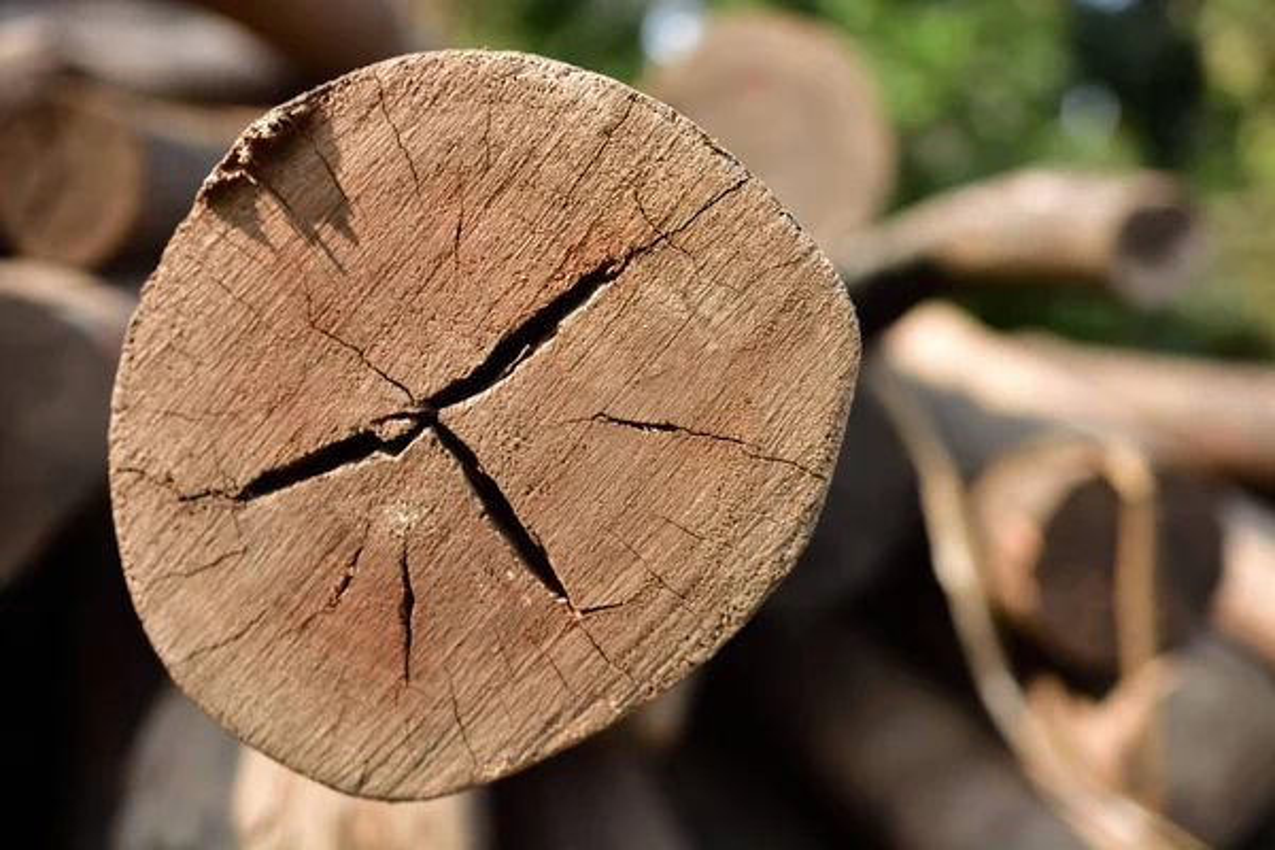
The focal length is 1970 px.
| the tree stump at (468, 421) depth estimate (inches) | 20.5 |
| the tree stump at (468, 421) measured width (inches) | 7.9 |
